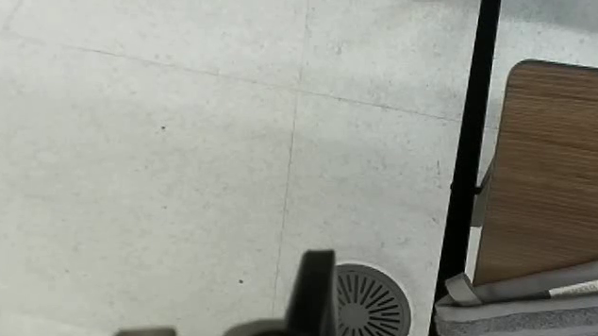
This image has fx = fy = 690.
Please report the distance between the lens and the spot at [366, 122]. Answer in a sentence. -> From the lens, the spot at [366, 122] is about 131 cm away.
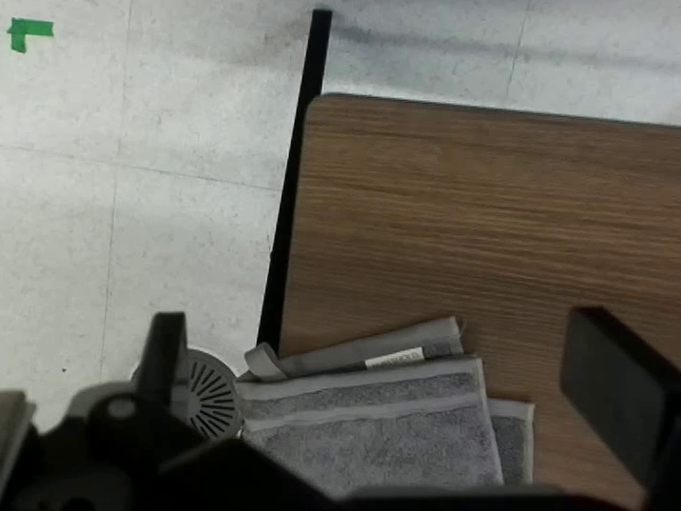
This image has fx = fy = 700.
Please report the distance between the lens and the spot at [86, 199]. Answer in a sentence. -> From the lens, the spot at [86, 199] is about 123 cm away.
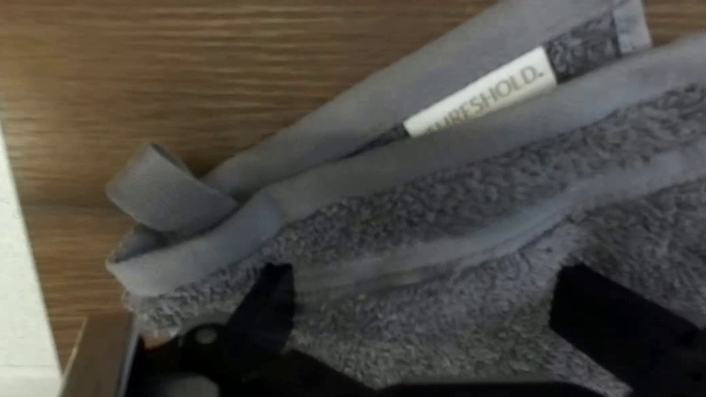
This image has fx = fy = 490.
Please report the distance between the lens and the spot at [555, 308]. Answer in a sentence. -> From the lens, the spot at [555, 308] is about 16 cm away.
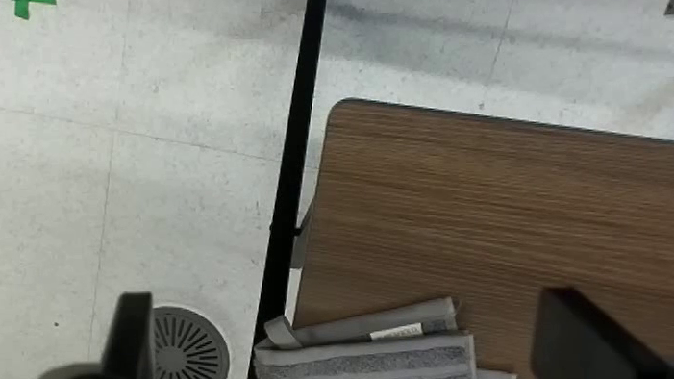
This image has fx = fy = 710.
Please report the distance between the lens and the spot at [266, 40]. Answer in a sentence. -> From the lens, the spot at [266, 40] is about 123 cm away.
